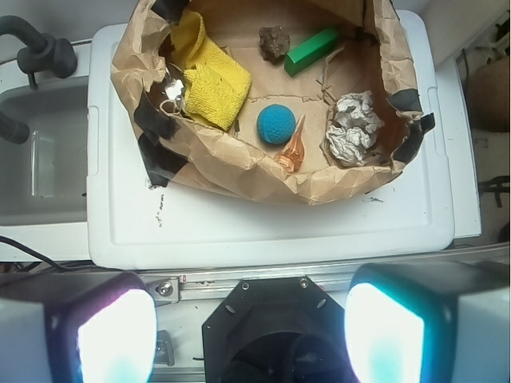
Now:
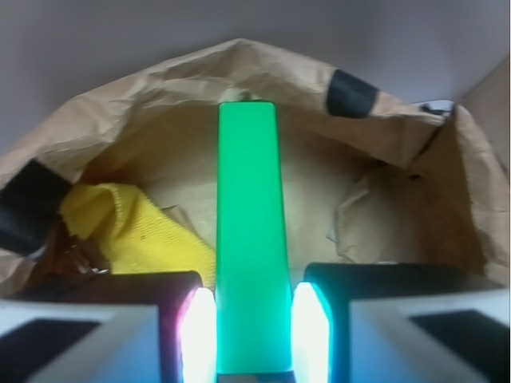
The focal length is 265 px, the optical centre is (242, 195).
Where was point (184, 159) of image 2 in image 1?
[235, 19]
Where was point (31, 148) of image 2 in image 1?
out of view
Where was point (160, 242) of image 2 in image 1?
[217, 64]
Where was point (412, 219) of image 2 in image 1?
[370, 74]
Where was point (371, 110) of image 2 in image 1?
out of view
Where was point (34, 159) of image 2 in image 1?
out of view
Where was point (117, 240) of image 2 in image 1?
[190, 61]
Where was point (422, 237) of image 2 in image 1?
[375, 85]
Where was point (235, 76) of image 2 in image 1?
out of view
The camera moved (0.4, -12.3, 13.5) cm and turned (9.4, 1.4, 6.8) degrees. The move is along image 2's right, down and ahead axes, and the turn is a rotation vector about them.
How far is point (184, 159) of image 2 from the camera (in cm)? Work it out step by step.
In image 1: (235, 19)
Lens distortion: too large to triangulate
Depth by eye ≈ 18.4 cm
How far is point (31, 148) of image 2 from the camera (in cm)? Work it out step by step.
In image 1: out of view, so can't triangulate
Depth by eye ≈ 9.1 cm
